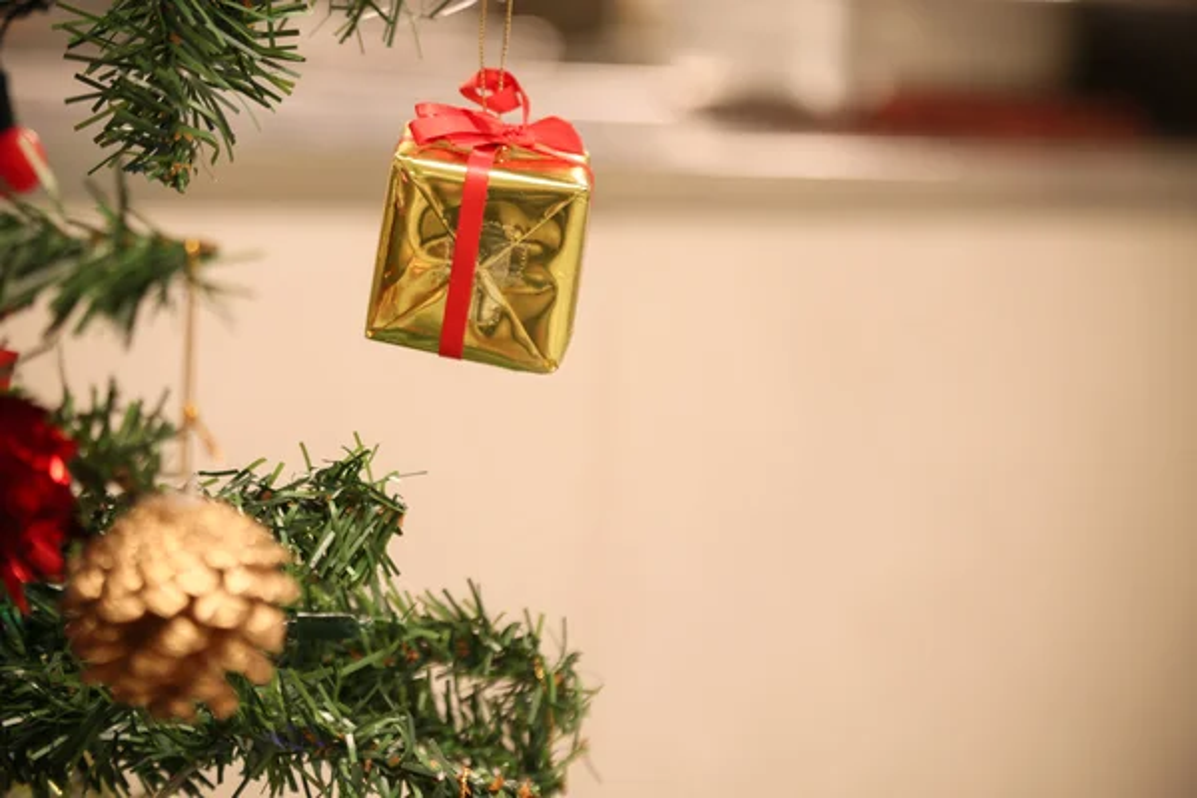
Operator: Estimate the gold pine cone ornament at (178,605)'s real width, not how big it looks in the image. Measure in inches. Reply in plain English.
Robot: Just about 1.8 inches.
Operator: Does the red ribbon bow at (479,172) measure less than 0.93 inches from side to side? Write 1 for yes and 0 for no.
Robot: 0
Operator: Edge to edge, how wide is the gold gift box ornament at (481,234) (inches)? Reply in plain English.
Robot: Approximately 1.7 inches.
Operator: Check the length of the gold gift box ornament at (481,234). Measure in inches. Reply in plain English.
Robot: About 2.5 inches.
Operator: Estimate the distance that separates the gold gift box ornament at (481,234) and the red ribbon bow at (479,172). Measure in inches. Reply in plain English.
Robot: The distance is about 0.5 inches.
